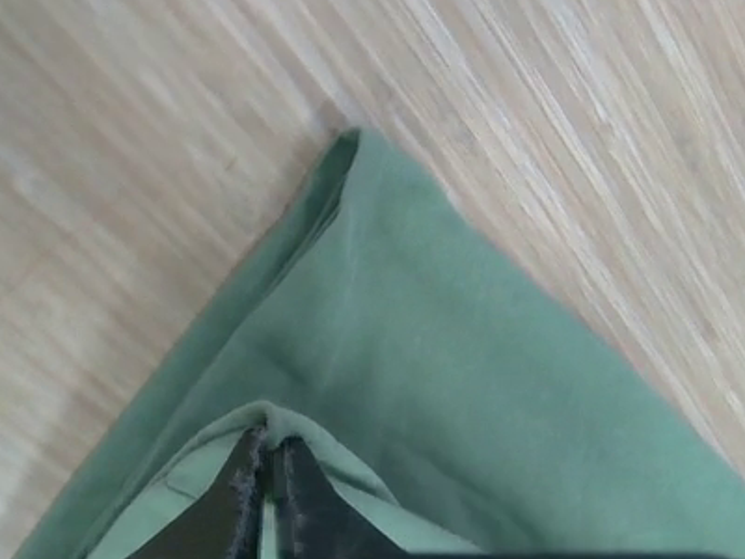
Query: Sighting down the gripper, is the green cloth at pixel (x=388, y=332) within 1.5 in of that line?
Result: no
Query: how far is the green cloth at pixel (x=388, y=332) in front of gripper along the direction its pointing
Report lengths in inches. No need to be exact.
Result: 3 in
